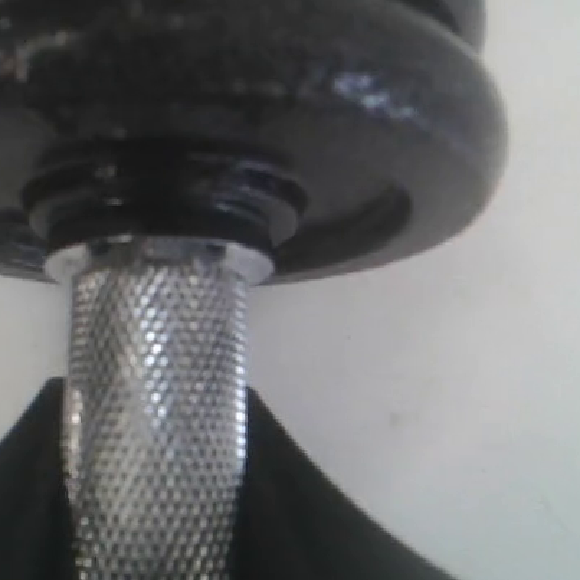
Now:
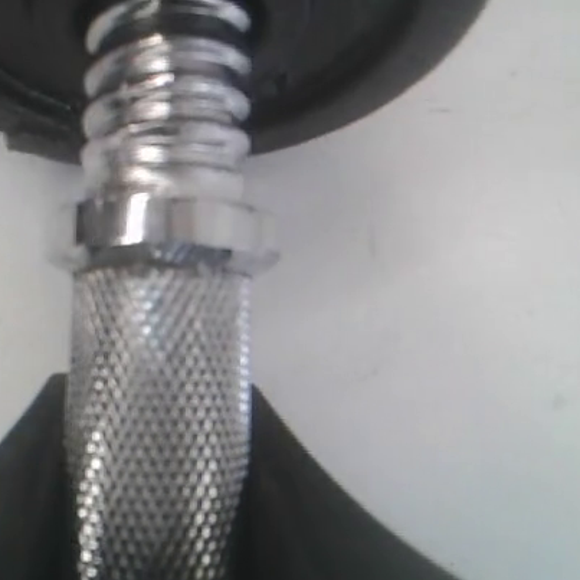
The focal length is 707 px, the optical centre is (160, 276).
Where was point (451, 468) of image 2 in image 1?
hidden
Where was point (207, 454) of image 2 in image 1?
moved
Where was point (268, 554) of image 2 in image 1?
on the gripper
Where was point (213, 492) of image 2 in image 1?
moved
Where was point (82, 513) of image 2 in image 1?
moved
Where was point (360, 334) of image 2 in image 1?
hidden
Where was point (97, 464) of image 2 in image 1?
moved
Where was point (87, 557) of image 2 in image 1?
moved
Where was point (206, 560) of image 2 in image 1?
moved
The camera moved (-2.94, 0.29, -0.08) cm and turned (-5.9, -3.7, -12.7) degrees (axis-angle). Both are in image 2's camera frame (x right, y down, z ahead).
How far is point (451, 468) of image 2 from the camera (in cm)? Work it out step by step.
Match in image 1: hidden, so can't triangulate
Depth ≈ 16.5 cm
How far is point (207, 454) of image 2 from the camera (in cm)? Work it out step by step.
Match in image 1: it moved, so can't triangulate
Depth ≈ 8.0 cm
